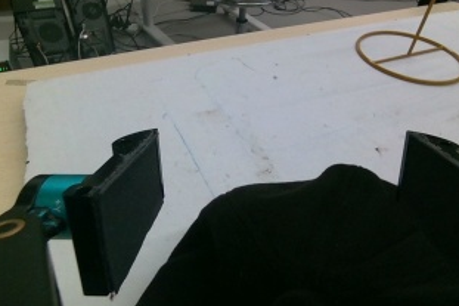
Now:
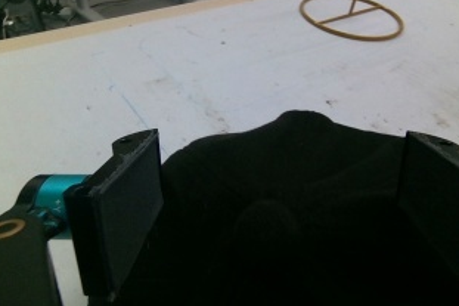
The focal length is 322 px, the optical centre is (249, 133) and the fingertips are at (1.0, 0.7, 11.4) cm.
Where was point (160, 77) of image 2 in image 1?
[211, 109]
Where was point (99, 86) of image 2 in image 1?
[154, 113]
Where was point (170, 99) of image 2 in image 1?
[218, 132]
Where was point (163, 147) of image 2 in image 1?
[207, 180]
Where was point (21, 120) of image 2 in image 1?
[83, 140]
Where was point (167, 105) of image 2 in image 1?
[215, 138]
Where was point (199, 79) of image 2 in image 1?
[248, 113]
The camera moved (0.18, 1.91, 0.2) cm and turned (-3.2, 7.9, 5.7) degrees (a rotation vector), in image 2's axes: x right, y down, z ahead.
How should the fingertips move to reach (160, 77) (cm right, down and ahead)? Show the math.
Match in image 1: (211, 109)
Lens distortion: small
Corrected for the turn = (211, 109) rotated by (3.2, -7.9, -5.7) degrees = (161, 96)
Disparity in y = 96 − 77 = 19 px
Pixels from centre = 96 − 133 = -37 px
Depth = (focal length × move down − pixels from centre × move ahead) / disparity = (322 × 1.91 − (-37) × 0.2) / 19 = (615.02 − (-7.4)) / 19 = 622.42 / 19 = 32.8 cm
Right of the camera = (x − centre x) × depth / focal length = (160 − 249) × 32.8 / 322 = -9.1 cm
Down from the camera = (y − centre y) × depth / focal length = (77 − 133) × 32.8 / 322 = -5.7 cm
From the fingertips = (right, down, depth) − fingertips = (-9.1, -5.7, 32.8) − (1.0, 0.7, 11.4) = (-10.1, -6.4, 21.4) cm
Between the fingers? no
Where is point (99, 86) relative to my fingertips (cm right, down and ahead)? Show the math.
Match in image 1: (154, 113)
Lens distortion: small
Corrected for the turn = (154, 113) rotated by (3.2, -7.9, -5.7) degrees = (100, 106)
Disparity in y = 106 − 86 = 20 px
Pixels from centre = 106 − 133 = -27 px
Depth = (focal length × move down − pixels from centre × move ahead) / disparity = (322 × 1.91 − (-27) × 0.2) / 20 = (615.02 − (-5.4)) / 20 = 620.42 / 20 = 31.0 cm
Right of the camera ≈ -14.6 cm
Down from the camera ≈ -4.5 cm
From the fingertips = (right, down, depth) − fingertips = (-14.6, -4.5, 31.0) − (1.0, 0.7, 11.4) = (-15.6, -5.2, 19.6) cm
Between the fingers? no
